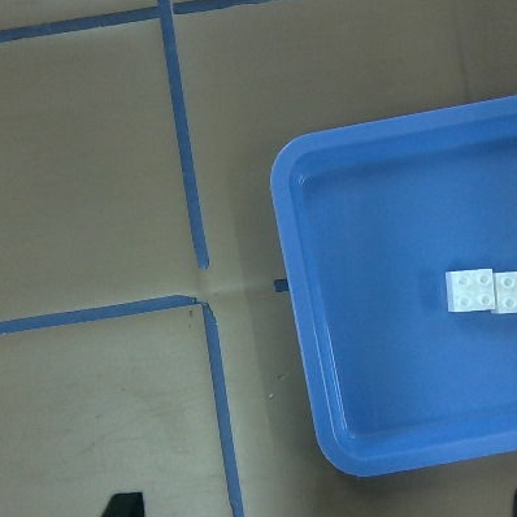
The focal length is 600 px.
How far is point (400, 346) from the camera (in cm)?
48.8
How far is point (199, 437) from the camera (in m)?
0.490
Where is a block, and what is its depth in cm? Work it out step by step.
Location: (470, 292)
Endpoints: (447, 292), (493, 288)
Span in the image = √((493 - 447)² + (292 - 288)²) = 46 px
Real span ≈ 3.5 cm
Distance from the camera = focal length × real span / span in the image = 600 × 3.5 / 46 = 45.7 cm
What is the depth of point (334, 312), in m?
0.489
